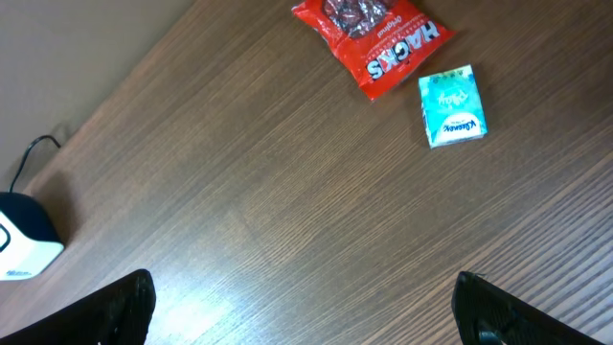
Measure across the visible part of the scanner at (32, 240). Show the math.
Real size ~ 12.3 cm
Opposite edges: (32, 197), (32, 277)
Apparent size = 277 - 197 = 80 px
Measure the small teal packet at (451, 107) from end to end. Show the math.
Real size ~ 7.4 cm
Opposite edges: (444, 72), (459, 141)
Apparent size = sqrt((459 - 444)**2 + (141 - 72)**2) = 71 px
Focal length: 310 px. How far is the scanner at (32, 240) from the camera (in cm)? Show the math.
Distance = focal length * real size / apparent size = 310 * 12.3 / 80 = 47.7 cm
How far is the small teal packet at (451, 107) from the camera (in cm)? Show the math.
Distance = focal length * real size / apparent size = 310 * 7.4 / 71 = 32.3 cm
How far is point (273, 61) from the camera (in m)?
0.418
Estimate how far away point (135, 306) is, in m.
0.085
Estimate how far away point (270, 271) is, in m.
0.378
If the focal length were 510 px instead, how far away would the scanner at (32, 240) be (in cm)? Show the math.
Distance = focal length * real size / apparent size = 510 * 12.3 / 80 = 78.4 cm
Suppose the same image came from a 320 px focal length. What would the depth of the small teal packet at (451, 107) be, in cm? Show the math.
Distance = focal length * real size / apparent size = 320 * 7.4 / 71 = 33.4 cm
